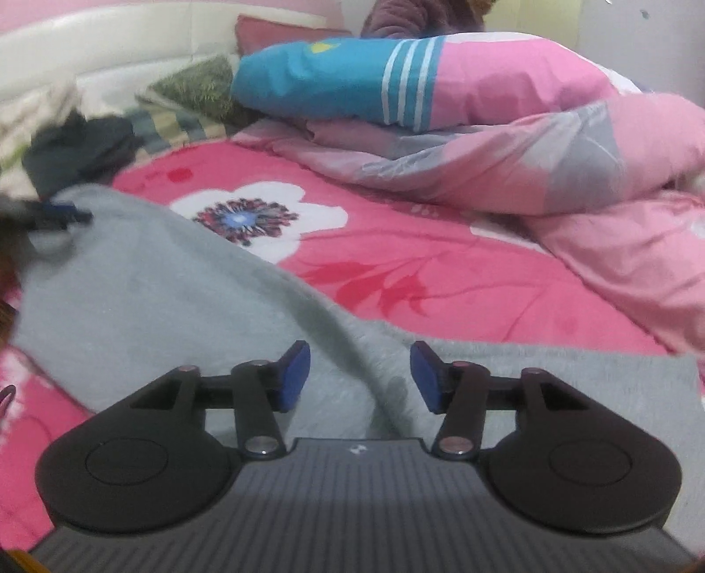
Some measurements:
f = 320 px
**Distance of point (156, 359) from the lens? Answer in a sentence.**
Its depth is about 8 inches.

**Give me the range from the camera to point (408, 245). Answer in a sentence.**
The depth is 16 inches.

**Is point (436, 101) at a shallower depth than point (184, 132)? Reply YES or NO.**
YES.

